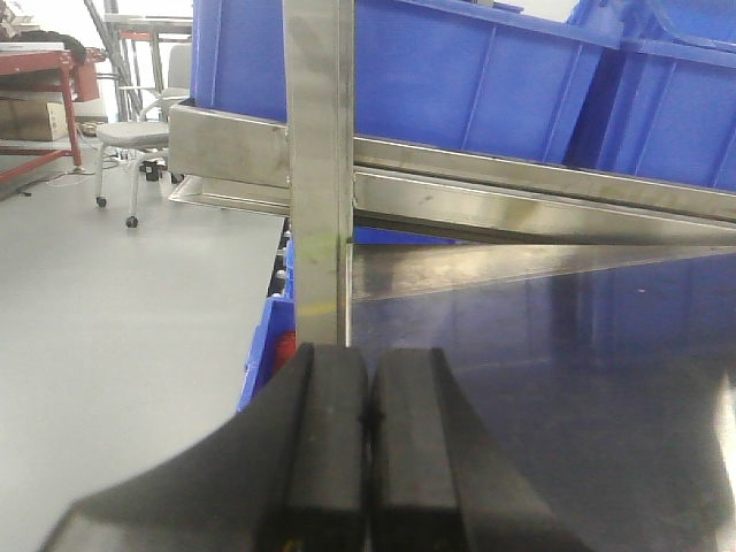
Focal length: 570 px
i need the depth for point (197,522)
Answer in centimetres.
6.0
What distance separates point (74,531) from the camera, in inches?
2.2
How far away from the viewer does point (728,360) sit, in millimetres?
390
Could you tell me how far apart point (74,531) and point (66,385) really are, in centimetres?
178.9
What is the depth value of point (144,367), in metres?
1.714
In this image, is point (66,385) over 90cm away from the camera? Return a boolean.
true
